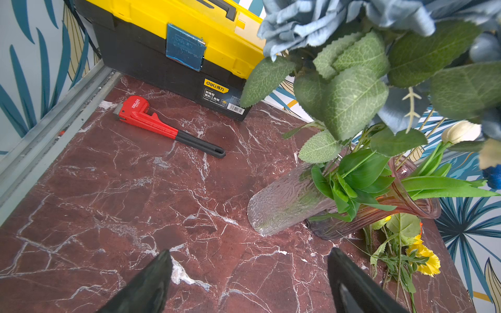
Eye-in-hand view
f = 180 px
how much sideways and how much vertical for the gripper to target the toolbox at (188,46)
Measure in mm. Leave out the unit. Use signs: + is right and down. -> -110, -110
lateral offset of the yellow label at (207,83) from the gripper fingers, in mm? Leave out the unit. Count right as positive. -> -93
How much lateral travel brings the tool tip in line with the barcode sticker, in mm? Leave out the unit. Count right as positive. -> -40
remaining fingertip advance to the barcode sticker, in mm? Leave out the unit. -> 377
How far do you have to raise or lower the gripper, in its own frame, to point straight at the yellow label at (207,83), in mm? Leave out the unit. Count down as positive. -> -48
